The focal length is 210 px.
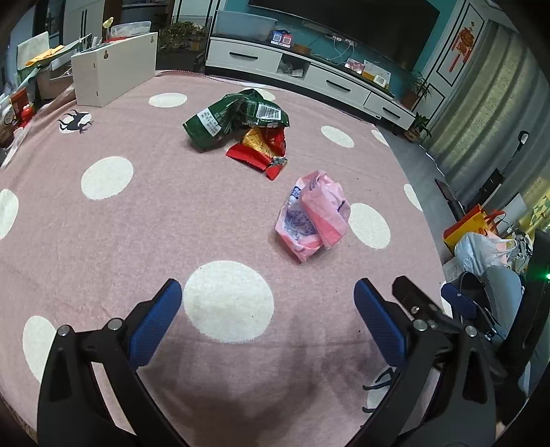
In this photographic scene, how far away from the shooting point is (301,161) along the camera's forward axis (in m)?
0.276

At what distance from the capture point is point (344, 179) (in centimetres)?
28.1

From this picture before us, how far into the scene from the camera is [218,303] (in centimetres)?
14.8

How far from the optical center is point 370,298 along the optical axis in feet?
0.289

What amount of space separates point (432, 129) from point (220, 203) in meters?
2.802

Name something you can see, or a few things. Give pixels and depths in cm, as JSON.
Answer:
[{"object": "pink spotted rug", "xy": [103, 240], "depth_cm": 14.4}, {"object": "red-yellow wrapper", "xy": [263, 146], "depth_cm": 24.1}]

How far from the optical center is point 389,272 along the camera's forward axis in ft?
0.684

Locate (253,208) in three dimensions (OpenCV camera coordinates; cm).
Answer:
(-1.4, -1.3, 20.8)

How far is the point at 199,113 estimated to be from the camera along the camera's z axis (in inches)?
8.38

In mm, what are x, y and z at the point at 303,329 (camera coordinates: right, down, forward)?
(29, 86, 152)

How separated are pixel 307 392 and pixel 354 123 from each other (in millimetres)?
508

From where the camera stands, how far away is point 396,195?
1.000 feet

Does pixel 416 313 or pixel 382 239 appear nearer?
pixel 416 313

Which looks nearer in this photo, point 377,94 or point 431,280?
point 431,280

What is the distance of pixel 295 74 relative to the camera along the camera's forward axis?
1429 mm

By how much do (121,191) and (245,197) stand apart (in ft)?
0.432

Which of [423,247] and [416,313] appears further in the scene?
[423,247]

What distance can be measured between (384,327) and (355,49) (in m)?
2.165
